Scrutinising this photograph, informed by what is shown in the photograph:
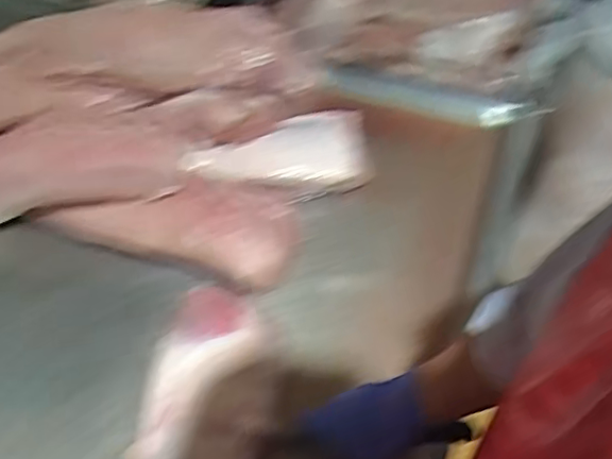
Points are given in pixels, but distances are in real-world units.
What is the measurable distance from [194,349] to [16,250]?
14.29 inches

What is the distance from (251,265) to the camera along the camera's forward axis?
2.752ft

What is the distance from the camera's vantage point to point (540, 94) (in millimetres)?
1278

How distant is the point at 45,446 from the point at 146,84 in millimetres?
517

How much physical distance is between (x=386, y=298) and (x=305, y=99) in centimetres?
37.4

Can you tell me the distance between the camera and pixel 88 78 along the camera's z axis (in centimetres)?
94.6

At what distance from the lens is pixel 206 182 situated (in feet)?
2.868

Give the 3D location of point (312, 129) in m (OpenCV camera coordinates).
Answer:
(0.011, -0.153, 0.988)

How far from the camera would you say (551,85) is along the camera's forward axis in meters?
1.298

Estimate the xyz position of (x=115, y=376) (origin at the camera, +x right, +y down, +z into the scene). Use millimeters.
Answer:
(-221, 171, 752)

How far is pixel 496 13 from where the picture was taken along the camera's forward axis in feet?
5.105

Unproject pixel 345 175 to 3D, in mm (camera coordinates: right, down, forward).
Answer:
(59, -79, 958)

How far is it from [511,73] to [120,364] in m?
1.003

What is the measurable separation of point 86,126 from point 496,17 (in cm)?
106.1

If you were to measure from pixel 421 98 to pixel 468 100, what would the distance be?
0.082 m

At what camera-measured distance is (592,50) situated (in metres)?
1.336

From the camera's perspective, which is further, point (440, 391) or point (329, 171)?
point (329, 171)

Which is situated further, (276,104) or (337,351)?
(276,104)

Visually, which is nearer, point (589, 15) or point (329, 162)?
point (329, 162)

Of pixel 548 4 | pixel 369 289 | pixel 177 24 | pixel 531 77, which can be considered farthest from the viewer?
pixel 548 4

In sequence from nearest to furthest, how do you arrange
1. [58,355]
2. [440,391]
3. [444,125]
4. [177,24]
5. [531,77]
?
1. [440,391]
2. [58,355]
3. [177,24]
4. [444,125]
5. [531,77]

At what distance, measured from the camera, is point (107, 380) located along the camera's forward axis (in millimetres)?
750

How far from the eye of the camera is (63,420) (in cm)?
71.6
